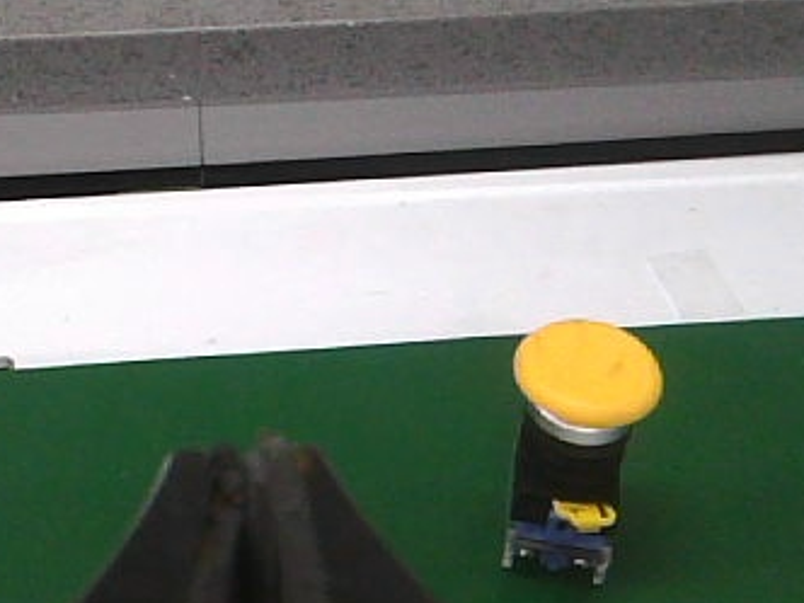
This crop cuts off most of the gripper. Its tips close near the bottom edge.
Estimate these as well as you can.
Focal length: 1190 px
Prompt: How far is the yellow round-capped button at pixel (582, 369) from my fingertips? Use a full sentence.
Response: The yellow round-capped button at pixel (582, 369) is located 9.1 inches from the end effector's fingertips.

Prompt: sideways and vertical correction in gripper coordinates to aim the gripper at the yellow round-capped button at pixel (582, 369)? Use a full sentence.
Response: To center the yellow round-capped button at pixel (582, 369) on the tool axis, the gripper moves 3.8 inches to the right and 2.8 inches down.

